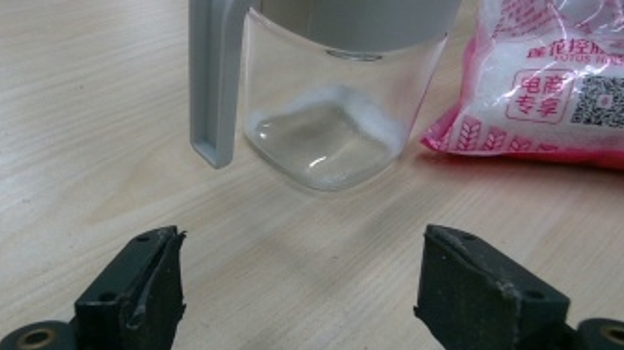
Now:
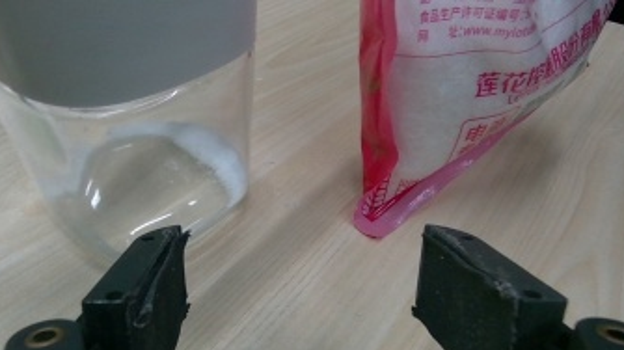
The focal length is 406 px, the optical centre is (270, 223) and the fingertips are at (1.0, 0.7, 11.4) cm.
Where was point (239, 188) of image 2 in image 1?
[398, 145]
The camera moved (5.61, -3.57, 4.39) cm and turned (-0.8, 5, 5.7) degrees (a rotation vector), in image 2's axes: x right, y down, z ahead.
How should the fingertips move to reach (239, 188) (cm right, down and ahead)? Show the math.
Same point in image 1: (398, 145)
Lens distortion: small
With the camera's turn undone = (398, 145) rotated by (0.8, -5, -5.7) degrees = (352, 131)
Disparity in x = 352 - 239 = 113 px
Pixels from centre = 352 - 270 = 82 px
Depth = (focal length * move right - pixels from centre * move ahead) / disparity = (406 * 5.61 - 82 * 4.39) / 113 = (2277.66 - 359.98) / 113 = 1917.68 / 113 = 17.0 cm
Right of the camera = (x - centre x) * depth / focal length = (239 - 270) * 17.0 / 406 = -1.3 cm
Down from the camera = (y - centre y) * depth / focal length = (188 - 223) * 17.0 / 406 = -1.5 cm
From the fingertips = (right, down, depth) - fingertips = (-1.3, -1.5, 17.0) - (1.0, 0.7, 11.4) = (-2.3, -2.2, 5.6) cm
Between the fingers? no
